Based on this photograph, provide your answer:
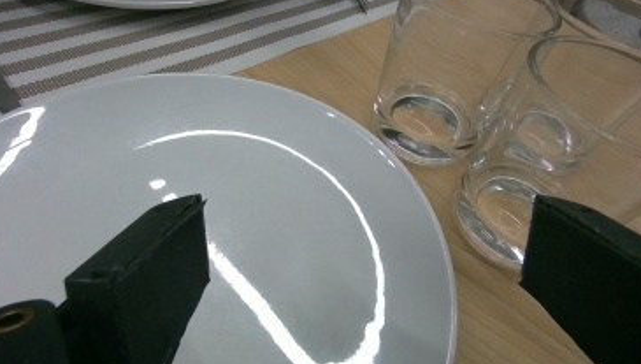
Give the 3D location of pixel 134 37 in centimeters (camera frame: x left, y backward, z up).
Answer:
(12.2, -25.5, 9.5)

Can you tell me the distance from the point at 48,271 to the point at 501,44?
19.9 cm

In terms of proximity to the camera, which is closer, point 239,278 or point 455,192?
point 239,278

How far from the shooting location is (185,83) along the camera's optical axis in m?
0.197

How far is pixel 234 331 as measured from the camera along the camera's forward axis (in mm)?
144

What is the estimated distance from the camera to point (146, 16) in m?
0.272

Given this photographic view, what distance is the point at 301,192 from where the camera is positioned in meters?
0.184

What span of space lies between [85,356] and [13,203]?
0.422 feet

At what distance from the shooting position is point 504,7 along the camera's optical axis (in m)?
0.201

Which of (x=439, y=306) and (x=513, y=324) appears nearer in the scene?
(x=439, y=306)

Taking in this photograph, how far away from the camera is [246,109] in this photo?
0.657 ft

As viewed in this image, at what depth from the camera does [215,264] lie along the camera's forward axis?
0.524 ft

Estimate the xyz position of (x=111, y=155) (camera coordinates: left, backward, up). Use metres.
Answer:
(0.097, -0.180, 0.012)

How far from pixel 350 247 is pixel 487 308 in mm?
67

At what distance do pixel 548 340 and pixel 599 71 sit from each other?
0.396ft

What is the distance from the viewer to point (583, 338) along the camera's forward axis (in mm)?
76

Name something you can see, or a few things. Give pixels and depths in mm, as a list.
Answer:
- round white plate [252,208]: 177 mm

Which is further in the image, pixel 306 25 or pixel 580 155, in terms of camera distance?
pixel 306 25
